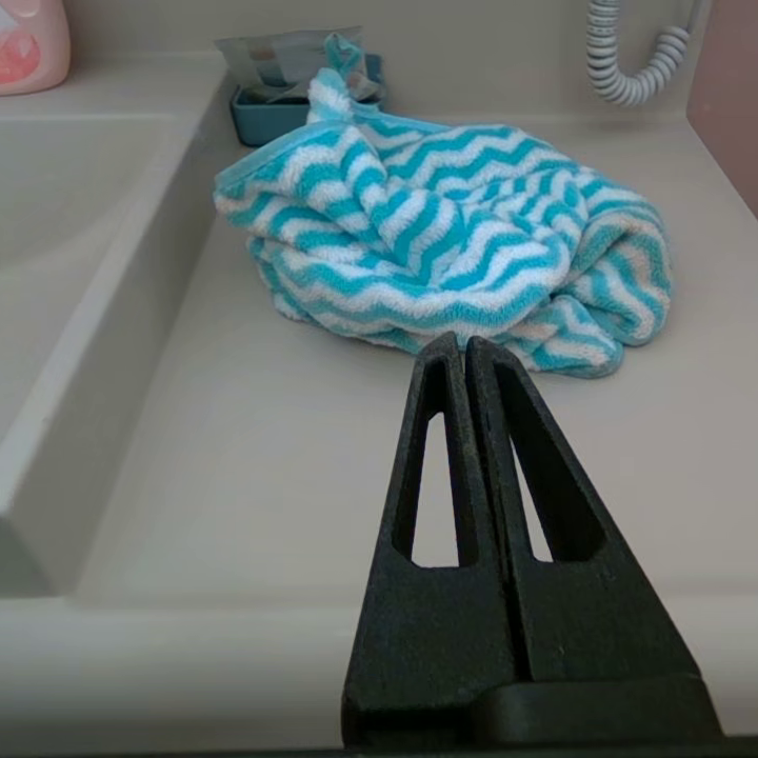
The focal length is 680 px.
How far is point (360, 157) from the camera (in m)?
0.302
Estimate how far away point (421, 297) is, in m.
0.304
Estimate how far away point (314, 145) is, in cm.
30.1
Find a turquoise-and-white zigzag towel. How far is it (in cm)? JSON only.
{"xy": [434, 230], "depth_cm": 31.2}
